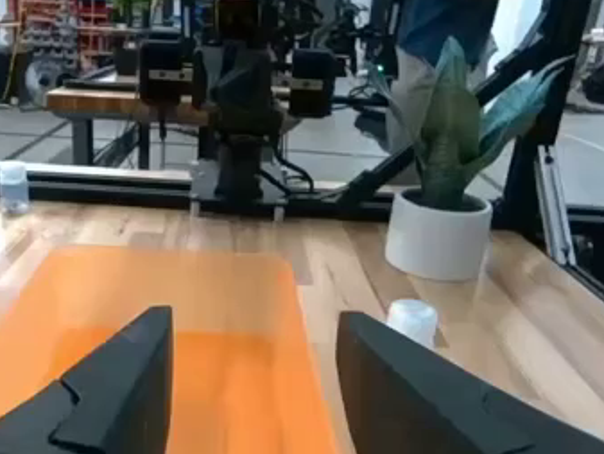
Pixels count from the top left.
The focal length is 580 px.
Give me the range from the camera to the spot at (x=251, y=131). Answer in cm. Tell me briefly. Answer: Close to 72.5 centimetres.
From where this photo was taken, how far away is the spot at (x=208, y=264)? Answer in cm. Tell me briefly. Answer: Looks like 46.5 centimetres.
What's the depth to the spot at (x=212, y=300)? Answer in cm. Tell me briefly. Answer: Maybe 47.0 centimetres.
camera to the spot at (x=597, y=435) distance pls
Answer in cm. Tell me briefly. Answer: It's roughly 40.9 centimetres from the lens.
